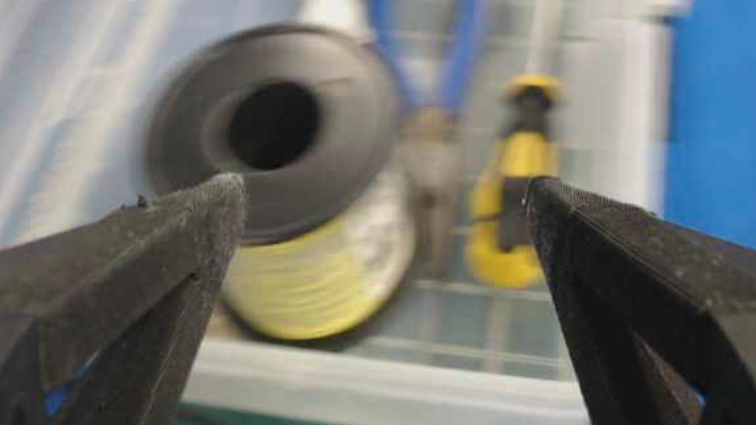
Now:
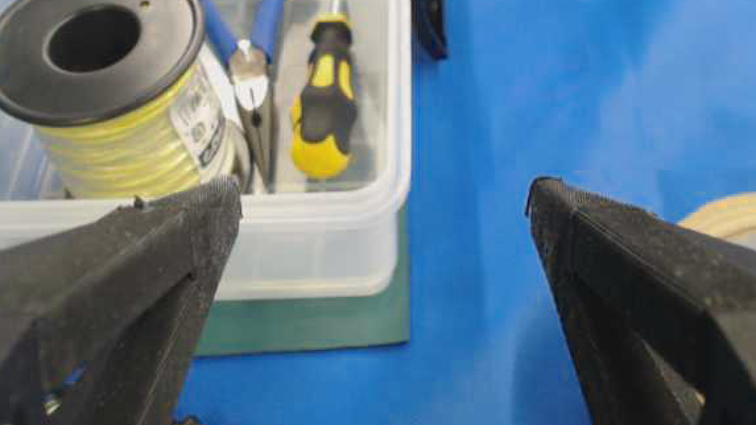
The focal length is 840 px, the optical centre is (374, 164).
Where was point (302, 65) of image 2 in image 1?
[492, 134]
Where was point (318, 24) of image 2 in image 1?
[520, 86]
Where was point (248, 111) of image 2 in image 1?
[420, 187]
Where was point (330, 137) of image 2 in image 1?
[522, 250]
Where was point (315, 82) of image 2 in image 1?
[511, 173]
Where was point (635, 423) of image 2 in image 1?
on the gripper
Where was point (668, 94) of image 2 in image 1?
out of view
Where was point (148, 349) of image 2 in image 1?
on the gripper
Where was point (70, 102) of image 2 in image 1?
hidden
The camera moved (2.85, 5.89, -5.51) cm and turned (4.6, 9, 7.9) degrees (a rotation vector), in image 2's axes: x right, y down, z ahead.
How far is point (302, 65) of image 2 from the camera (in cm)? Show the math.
In image 1: (492, 134)
Lens distortion: small
Without the rotation = (492, 134) rotated by (-4.6, -9, -7.9) degrees = (359, 195)
Disparity in y = 195 - 65 = 130 px
Pixels from centre = 195 - 164 = 31 px
Depth = (focal length × move down - pixels from centre × move ahead) / disparity = (840 × 5.89 - 31 × (-5.51)) / 130 = (4947.6 - (-170.81)) / 130 = 5118.41 / 130 = 39.4 cm
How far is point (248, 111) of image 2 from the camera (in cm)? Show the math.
In image 1: (420, 187)
Lens distortion: small
Without the rotation = (420, 187) rotated by (-4.6, -9, -7.9) degrees = (295, 257)
Disparity in y = 257 - 111 = 146 px
Pixels from centre = 257 - 164 = 93 px
Depth = (focal length × move down - pixels from centre × move ahead) / disparity = (840 × 5.89 - 93 × (-5.51)) / 146 = (4947.6 - (-512.43)) / 146 = 5460.03 / 146 = 37.4 cm
